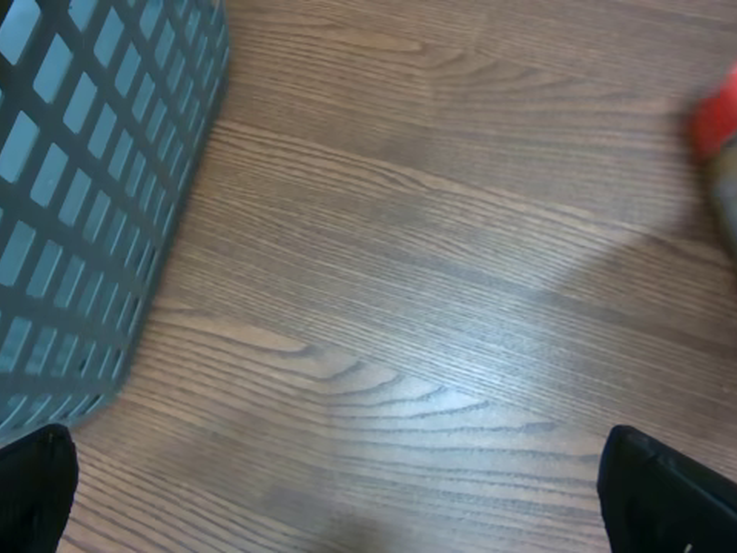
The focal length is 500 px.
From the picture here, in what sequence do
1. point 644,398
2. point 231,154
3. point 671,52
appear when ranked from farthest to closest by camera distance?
1. point 671,52
2. point 231,154
3. point 644,398

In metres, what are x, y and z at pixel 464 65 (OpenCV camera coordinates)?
(0.082, -0.182, 0.437)

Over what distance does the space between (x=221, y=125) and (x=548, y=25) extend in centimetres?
30.0

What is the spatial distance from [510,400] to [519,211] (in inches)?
5.70

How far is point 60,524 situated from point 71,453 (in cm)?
1.2

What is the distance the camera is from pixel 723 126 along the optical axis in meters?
0.384

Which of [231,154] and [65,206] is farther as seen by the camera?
[231,154]

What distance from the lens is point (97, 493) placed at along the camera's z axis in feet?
1.102

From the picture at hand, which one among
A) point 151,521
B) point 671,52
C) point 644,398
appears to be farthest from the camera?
point 671,52

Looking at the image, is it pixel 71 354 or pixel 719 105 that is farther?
pixel 719 105

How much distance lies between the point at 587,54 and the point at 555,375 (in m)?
0.278

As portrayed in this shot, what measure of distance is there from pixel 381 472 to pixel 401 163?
23.6cm

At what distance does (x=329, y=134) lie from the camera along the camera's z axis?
0.416 m

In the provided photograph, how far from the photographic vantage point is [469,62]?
0.438 m

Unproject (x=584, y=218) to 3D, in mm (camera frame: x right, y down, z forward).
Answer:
(165, -45, 398)

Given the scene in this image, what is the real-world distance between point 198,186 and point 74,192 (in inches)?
7.21

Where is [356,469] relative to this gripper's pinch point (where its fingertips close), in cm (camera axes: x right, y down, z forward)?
(0.0, 9.9, 24.8)

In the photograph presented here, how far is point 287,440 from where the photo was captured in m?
0.348

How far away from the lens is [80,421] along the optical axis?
34.6 centimetres

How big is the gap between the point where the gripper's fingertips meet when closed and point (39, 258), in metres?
0.179

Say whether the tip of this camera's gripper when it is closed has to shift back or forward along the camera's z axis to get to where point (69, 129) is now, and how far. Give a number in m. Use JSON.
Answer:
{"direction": "forward", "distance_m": 0.111}

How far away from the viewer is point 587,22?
17.76 inches

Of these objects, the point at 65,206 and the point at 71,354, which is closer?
the point at 65,206

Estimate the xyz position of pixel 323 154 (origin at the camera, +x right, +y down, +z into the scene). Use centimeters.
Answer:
(-3.8, -10.1, 41.1)

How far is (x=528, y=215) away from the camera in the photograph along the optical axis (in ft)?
1.305

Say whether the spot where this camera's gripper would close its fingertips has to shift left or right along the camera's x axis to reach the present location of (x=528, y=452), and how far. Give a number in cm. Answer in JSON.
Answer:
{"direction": "right", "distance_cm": 11.7}

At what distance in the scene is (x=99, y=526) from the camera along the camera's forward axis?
0.330m
